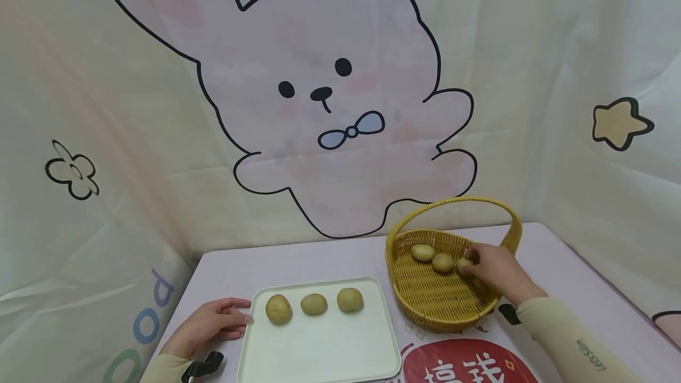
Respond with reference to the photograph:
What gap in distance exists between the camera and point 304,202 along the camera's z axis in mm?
673

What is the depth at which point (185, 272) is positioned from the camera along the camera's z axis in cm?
70.2

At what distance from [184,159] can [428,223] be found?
2.206 ft

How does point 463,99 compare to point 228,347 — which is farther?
point 463,99

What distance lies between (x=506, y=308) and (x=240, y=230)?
660 millimetres

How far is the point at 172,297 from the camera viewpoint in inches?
24.56

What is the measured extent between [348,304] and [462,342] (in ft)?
0.759

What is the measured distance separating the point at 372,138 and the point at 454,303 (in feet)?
1.466

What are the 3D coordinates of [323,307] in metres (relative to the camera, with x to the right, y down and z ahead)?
(-0.031, 0.275, 0.538)

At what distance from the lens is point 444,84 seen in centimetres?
54.0

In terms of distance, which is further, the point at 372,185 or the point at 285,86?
the point at 372,185

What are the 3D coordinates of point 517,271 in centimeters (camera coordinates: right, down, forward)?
(32.9, 15.8, 45.2)

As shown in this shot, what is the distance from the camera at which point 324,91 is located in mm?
528

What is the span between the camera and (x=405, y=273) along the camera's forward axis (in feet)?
2.008

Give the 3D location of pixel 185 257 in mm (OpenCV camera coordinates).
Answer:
(-455, 213, 744)

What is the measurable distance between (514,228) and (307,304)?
0.446 m

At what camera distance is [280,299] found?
21.17 inches

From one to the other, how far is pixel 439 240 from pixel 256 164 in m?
0.511

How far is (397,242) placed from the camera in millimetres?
638

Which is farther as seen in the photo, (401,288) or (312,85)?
(401,288)

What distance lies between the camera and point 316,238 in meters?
0.738
